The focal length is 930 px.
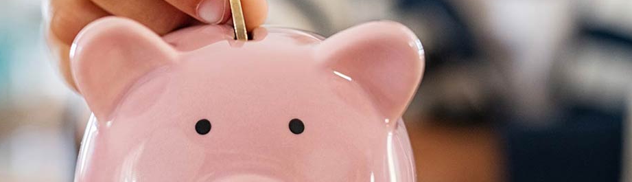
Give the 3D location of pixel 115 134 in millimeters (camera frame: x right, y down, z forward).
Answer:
(-85, 19, 393)

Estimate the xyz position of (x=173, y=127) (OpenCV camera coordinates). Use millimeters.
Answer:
(-58, 15, 378)

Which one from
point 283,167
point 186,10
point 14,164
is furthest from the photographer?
point 14,164

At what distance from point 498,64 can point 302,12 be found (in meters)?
0.31

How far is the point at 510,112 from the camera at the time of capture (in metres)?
1.27

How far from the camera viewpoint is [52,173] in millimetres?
1356

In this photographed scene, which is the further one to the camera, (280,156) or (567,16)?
(567,16)

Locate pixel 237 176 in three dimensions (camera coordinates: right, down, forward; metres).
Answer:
(-0.03, 0.03, 0.37)

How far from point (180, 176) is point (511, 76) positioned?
1.01 m

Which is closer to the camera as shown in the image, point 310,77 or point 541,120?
point 310,77

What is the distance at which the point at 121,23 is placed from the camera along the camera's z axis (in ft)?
1.30

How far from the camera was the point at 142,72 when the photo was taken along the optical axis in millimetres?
407

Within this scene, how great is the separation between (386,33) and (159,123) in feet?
0.35

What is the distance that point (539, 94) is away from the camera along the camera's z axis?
1360mm

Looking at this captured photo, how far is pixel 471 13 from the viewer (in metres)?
1.18

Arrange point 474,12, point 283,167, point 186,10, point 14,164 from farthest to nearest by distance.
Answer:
1. point 14,164
2. point 474,12
3. point 186,10
4. point 283,167

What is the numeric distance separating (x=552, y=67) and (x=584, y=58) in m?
0.15

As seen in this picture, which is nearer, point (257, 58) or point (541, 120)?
point (257, 58)

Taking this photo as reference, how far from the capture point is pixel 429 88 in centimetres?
123

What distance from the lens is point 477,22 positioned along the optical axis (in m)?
1.21

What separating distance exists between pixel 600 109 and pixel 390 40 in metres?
0.79

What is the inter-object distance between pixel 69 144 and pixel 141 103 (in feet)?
1.76

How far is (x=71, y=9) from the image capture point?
0.52m
